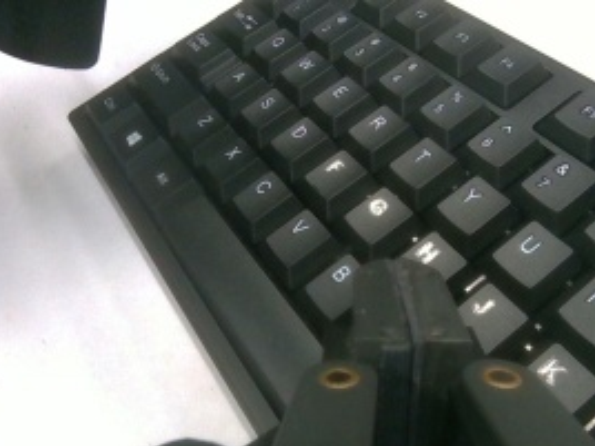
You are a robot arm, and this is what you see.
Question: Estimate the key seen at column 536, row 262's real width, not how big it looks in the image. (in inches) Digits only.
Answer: 0.6

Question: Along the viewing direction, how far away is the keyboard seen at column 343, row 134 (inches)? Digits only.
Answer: 5.6

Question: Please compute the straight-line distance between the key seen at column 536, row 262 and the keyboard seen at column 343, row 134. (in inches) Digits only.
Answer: 2.7

